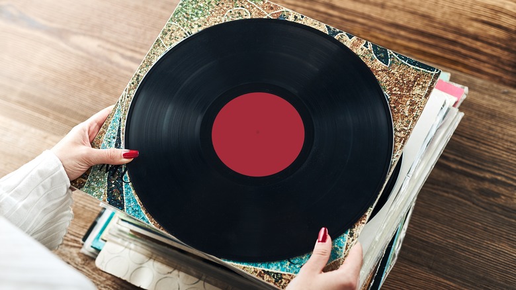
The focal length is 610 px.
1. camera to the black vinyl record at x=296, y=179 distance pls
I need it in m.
0.655
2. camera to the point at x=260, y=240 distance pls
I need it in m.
0.641
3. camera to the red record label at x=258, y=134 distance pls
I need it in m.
0.677
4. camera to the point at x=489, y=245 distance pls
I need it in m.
0.847
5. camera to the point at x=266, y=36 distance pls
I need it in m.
0.693
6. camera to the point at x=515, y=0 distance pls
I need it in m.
0.904
